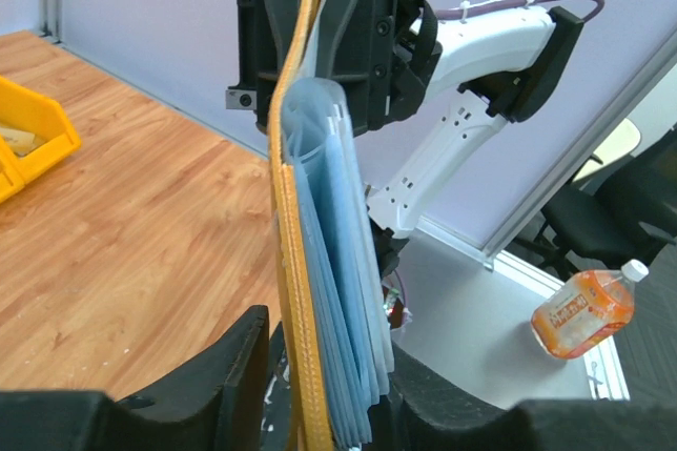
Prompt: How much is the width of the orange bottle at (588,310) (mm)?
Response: roughly 105 mm

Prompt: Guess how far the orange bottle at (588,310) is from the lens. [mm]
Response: roughly 724 mm

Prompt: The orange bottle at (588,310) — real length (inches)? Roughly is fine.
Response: roughly 8 in

